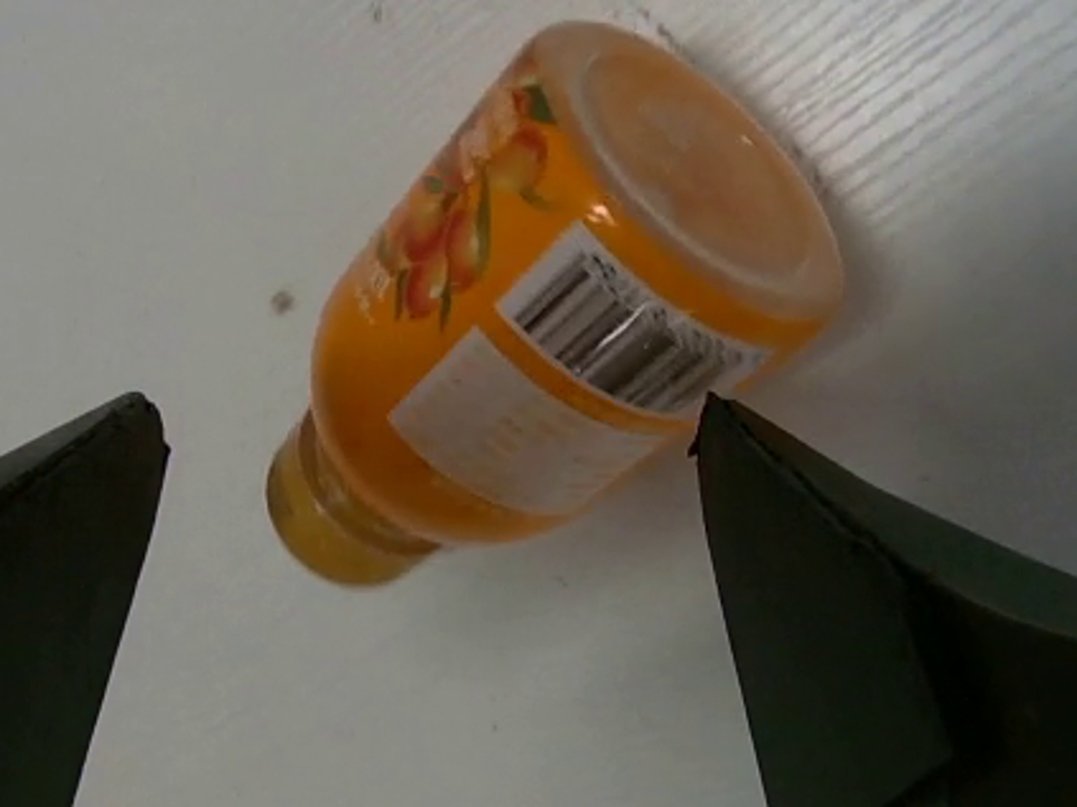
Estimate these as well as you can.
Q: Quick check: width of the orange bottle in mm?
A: about 55 millimetres
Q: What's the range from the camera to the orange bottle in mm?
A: about 133 millimetres
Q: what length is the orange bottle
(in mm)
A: about 111 millimetres
